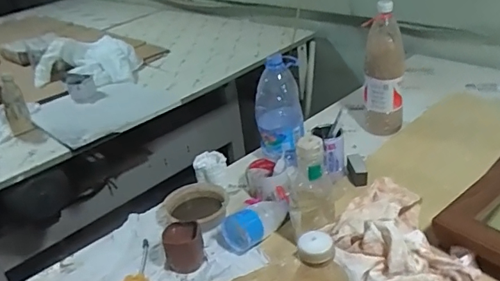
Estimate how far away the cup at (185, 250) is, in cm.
81.0
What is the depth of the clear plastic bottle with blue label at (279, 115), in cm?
102.5
